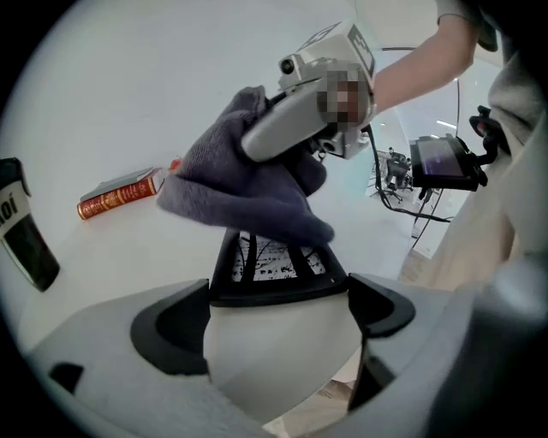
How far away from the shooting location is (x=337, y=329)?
0.07m

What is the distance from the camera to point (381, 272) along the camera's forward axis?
115 millimetres

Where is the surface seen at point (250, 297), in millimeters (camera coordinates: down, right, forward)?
(53, -16, 77)

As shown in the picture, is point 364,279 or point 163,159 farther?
point 163,159

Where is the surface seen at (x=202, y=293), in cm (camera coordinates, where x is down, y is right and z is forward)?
(4.5, -4.3, 6.4)

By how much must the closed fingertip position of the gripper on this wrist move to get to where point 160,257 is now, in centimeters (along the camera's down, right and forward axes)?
(-0.5, -14.6, 1.2)

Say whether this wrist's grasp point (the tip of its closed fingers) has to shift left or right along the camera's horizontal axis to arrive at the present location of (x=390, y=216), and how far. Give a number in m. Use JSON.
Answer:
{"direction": "right", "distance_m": 0.240}

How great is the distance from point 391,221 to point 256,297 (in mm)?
281

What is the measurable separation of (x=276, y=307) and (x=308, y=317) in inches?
1.07

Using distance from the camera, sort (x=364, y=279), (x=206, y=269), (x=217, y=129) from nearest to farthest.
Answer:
1. (x=364, y=279)
2. (x=217, y=129)
3. (x=206, y=269)

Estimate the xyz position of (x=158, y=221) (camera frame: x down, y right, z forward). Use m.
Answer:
(0.008, -0.204, 0.182)

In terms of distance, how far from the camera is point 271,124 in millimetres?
89

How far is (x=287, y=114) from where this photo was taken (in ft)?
0.29

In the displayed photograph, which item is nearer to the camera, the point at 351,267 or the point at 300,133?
the point at 300,133

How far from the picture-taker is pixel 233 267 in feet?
0.34

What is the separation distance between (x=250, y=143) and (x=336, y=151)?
115 millimetres

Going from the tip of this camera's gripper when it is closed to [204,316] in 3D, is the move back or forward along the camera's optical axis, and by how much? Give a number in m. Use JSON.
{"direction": "back", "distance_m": 0.049}

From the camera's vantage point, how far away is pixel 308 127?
0.327 ft

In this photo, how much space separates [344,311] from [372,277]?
0.05 metres

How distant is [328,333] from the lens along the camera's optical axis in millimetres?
73

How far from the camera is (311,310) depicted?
0.09m

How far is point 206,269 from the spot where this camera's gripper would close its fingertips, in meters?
0.08

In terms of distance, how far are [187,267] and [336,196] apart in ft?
1.04

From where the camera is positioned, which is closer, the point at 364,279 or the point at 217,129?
the point at 364,279

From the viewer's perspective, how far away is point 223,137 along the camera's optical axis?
8.7cm

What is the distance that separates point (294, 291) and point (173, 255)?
14.3 cm

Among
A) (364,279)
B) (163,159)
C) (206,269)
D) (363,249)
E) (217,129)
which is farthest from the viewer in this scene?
(163,159)
